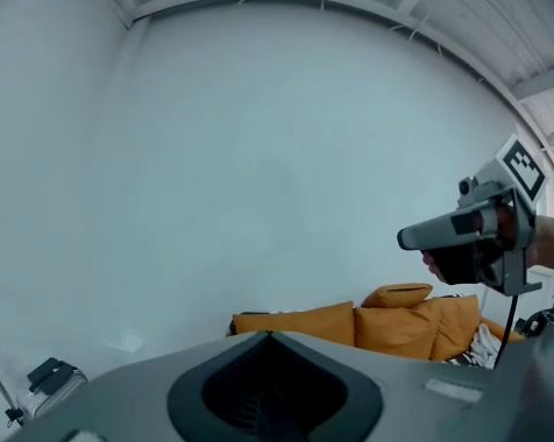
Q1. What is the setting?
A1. Indoors, in a room with plain pale walls

Q2. In three-dimensional space, how far apart are the sofa @ <404, 327> and the surface at <368, 172> (millimetres)?
A2. ~818 mm

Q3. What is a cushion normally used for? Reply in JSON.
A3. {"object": "cushion", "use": "making a seat softer and more comfortable"}

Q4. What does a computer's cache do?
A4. Stores frequently used data for quick access

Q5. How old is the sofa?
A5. The photo can't show how old the sofa is.

